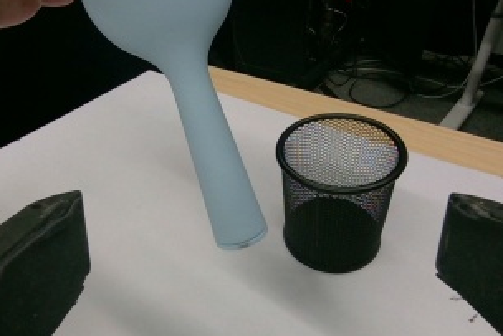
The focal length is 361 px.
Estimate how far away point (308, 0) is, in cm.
151.0
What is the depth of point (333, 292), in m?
0.280
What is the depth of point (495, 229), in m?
0.071
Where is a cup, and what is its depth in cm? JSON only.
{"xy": [338, 197], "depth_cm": 23.4}
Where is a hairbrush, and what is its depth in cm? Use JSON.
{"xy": [210, 148], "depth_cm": 19.0}
